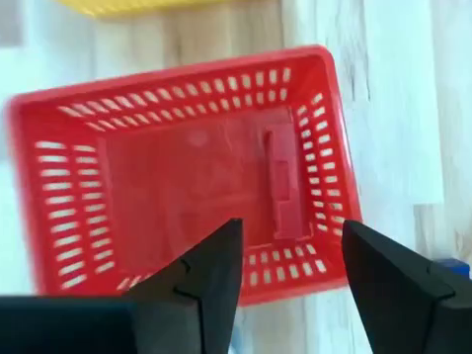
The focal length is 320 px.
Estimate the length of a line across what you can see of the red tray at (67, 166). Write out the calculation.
Actual span ≈ 15.0 cm
Opposite edges: (25, 218), (350, 162)
Apparent span = √((350 - 25)² + (218 - 162)²) = 330 px
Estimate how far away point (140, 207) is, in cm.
20.2
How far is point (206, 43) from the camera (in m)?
0.21
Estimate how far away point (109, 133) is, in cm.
19.9
